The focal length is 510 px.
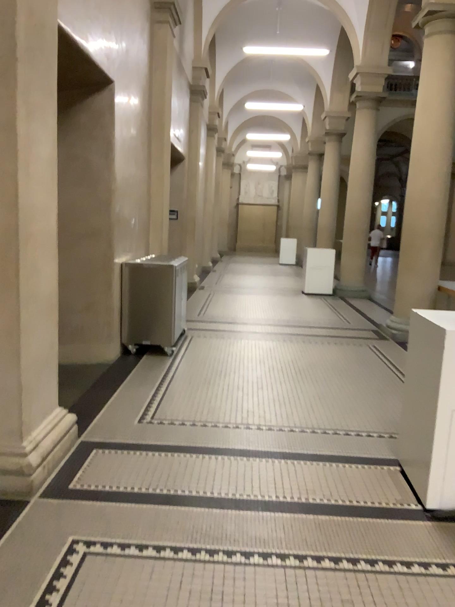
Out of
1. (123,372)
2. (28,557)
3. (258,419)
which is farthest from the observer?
(123,372)

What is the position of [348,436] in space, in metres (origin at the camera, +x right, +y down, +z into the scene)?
(0.85, 0.95, 3.61)

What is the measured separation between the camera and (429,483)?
267 centimetres

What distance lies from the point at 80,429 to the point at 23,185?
1783mm

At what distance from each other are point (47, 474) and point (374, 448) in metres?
2.08

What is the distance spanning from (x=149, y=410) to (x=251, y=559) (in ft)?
6.16

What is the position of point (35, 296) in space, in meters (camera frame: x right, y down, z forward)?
(-1.04, -0.03, 2.73)

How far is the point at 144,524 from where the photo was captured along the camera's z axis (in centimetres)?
248

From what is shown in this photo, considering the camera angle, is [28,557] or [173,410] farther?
[173,410]

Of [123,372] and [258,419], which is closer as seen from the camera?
[258,419]

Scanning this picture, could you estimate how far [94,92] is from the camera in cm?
476

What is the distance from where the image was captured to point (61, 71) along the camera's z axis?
4105 millimetres

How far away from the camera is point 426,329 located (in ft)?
9.30

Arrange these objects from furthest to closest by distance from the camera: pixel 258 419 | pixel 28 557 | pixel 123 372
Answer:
1. pixel 123 372
2. pixel 258 419
3. pixel 28 557

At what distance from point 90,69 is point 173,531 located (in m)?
3.67

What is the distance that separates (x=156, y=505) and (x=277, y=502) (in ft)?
2.10

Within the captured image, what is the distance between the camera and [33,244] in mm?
2664

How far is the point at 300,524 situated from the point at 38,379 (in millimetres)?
1623

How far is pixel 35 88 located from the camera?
2658 millimetres

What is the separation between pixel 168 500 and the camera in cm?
270

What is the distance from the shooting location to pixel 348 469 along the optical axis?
3.11m

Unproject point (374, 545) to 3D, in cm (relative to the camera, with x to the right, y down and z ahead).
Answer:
(69, 114, 239)

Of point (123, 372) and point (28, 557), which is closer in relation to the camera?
point (28, 557)
